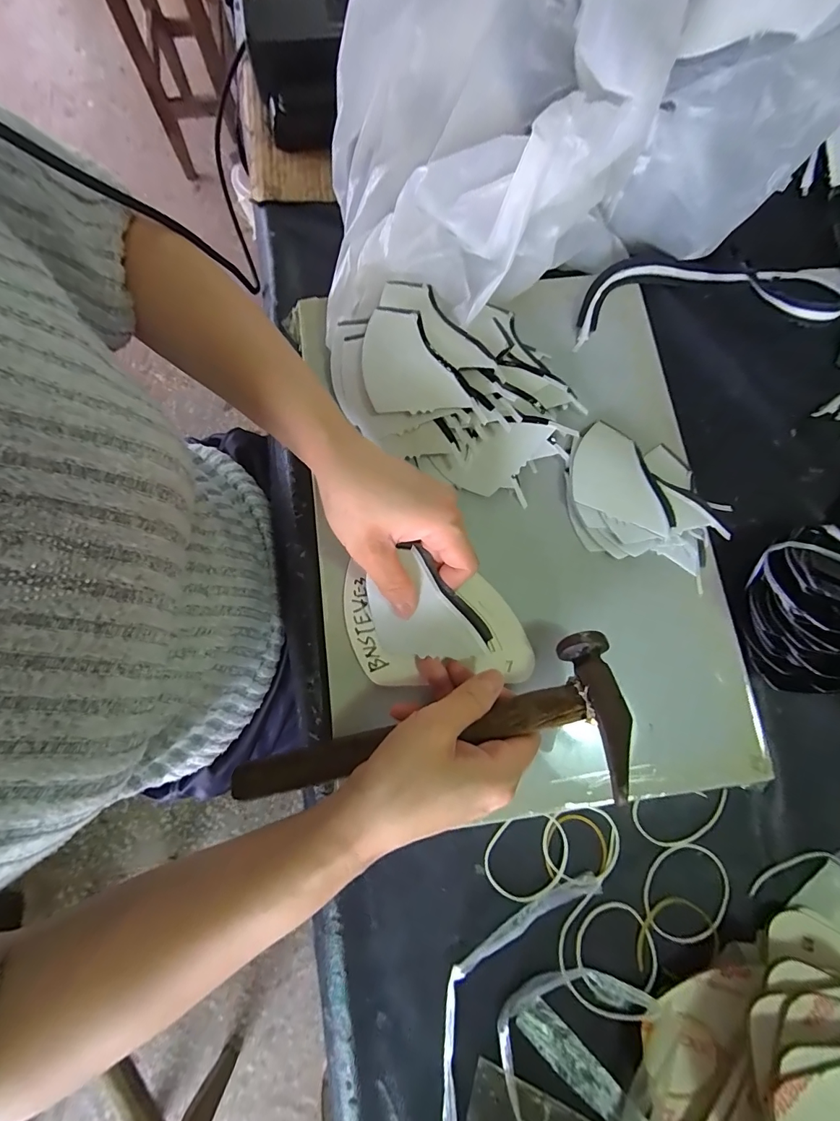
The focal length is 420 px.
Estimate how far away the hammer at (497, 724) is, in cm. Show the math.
Edges: (232, 774), (629, 779)
Physical size across the view ≈ 23.5 cm
Apparent size = √((629 − 232)² + (779 − 774)²) = 397 px
Distance from the camera = focal length × physical size / apparent size = 420 × 23.5 / 397 = 24.9 cm
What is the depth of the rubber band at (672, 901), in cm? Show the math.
Edges: (685, 842), (685, 945)
Physical size across the view ≈ 6.9 cm
Apparent size = 945 − 842 = 103 px
Distance from the camera = focal length × physical size / apparent size = 420 × 6.9 / 103 = 28.1 cm
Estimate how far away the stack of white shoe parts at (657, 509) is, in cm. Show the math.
Edges: (565, 471), (729, 536)
Physical size across the view ≈ 13.0 cm
Apparent size = √((729 − 565)² + (536 − 471)²) = 176 px
Distance from the camera = focal length × physical size / apparent size = 420 × 13.0 / 176 = 31.0 cm
